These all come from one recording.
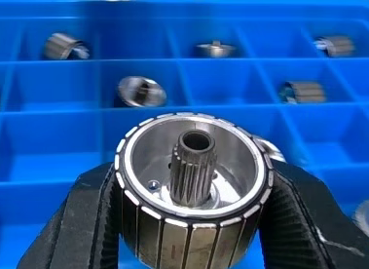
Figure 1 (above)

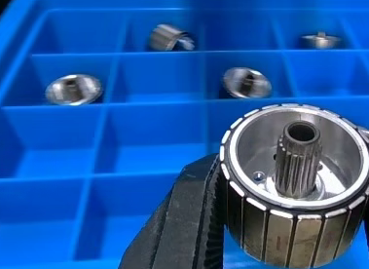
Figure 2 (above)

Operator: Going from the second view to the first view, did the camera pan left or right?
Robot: Right
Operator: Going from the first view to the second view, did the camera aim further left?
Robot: Yes
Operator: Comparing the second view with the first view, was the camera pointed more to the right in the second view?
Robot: No
